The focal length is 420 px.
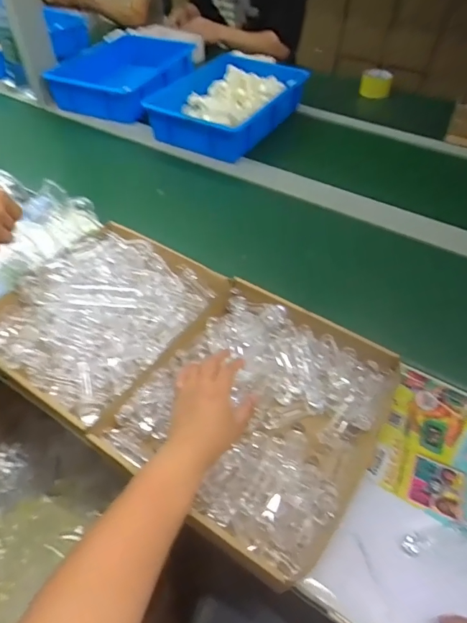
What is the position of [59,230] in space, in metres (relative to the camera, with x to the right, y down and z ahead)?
(-0.314, -0.146, 0.752)

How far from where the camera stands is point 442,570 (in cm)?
45.1

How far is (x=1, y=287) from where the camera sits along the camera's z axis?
64.3 centimetres

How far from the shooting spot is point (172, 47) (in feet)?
4.29

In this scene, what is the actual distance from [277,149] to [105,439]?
122.9 centimetres

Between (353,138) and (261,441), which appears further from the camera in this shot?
(353,138)

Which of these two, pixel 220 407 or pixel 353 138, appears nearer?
pixel 220 407

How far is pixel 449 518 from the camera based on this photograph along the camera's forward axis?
48.3 cm

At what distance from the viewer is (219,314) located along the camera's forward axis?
2.185ft

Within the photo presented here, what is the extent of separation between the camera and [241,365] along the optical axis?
0.53 metres

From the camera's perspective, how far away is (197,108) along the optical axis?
1.09 meters

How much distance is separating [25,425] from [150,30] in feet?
4.78

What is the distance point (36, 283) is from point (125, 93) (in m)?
0.69

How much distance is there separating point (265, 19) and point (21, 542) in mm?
1751

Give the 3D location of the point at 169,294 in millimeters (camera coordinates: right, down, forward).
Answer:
(-98, -26, 636)

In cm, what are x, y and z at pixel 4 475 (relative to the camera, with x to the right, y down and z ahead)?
(-38.1, 27.3, 69.4)

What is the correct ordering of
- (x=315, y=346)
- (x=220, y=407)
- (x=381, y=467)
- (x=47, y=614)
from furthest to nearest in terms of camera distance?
(x=315, y=346), (x=381, y=467), (x=220, y=407), (x=47, y=614)

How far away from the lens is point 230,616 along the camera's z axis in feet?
1.69

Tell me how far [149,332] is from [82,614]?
1.108ft

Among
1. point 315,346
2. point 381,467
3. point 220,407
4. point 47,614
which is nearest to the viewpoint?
point 47,614

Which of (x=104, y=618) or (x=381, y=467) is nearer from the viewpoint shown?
(x=104, y=618)

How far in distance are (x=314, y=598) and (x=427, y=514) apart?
16.3 cm

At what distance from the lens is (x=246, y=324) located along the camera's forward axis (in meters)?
0.60
